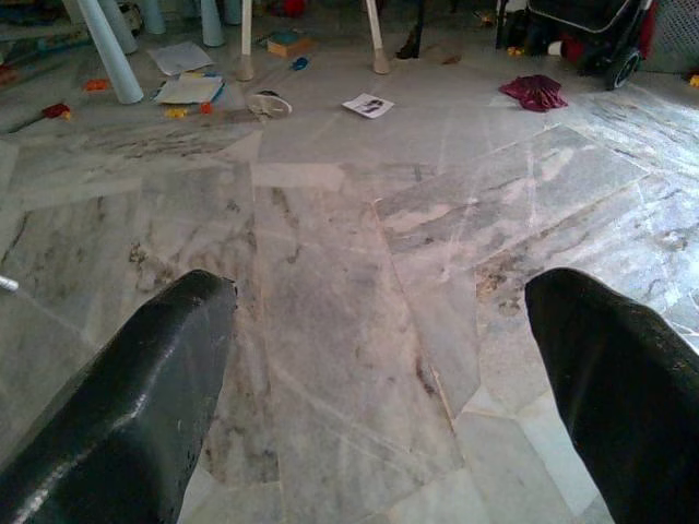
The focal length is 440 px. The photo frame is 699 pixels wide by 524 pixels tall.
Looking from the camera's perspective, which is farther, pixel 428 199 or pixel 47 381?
pixel 428 199

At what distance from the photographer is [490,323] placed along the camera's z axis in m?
0.979

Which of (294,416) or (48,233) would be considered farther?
(48,233)

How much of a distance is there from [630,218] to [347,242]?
769 mm

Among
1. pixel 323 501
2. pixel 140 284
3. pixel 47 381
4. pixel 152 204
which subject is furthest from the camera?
pixel 152 204

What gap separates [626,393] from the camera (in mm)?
70

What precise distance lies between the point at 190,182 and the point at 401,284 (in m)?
0.702

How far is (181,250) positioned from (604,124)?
1.406 metres

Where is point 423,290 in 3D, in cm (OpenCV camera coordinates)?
(16.4, 7.5, 103.7)

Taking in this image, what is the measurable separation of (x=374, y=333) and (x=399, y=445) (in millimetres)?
239

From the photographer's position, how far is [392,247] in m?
1.129

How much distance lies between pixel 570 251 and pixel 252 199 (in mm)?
854

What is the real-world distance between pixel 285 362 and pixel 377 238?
0.407 meters

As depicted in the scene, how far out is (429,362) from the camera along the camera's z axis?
0.917 m

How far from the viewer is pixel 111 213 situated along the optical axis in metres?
1.216

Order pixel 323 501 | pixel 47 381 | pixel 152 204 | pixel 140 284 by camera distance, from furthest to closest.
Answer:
1. pixel 152 204
2. pixel 140 284
3. pixel 47 381
4. pixel 323 501

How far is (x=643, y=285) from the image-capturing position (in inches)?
41.17

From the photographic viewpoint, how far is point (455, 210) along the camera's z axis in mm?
1220

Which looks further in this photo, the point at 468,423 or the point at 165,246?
the point at 165,246

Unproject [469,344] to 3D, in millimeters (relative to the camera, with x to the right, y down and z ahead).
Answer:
(246, 182, 944)

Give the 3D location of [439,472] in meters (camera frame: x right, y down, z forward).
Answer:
(0.152, 0.375, 0.781)

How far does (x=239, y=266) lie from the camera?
1086 mm

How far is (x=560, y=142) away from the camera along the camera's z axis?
4.701 feet
